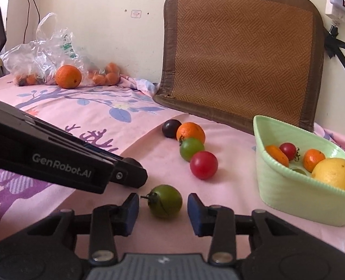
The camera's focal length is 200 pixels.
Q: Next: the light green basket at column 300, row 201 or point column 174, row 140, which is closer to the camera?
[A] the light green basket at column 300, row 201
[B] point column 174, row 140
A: A
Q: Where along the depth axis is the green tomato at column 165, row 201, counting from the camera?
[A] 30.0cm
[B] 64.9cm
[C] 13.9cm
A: C
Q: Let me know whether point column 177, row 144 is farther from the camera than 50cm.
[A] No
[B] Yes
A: A
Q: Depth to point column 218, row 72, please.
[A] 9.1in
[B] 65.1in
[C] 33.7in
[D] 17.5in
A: D
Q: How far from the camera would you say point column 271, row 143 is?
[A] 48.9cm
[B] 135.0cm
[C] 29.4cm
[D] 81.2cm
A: C
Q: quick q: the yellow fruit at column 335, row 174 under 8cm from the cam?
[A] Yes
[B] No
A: B
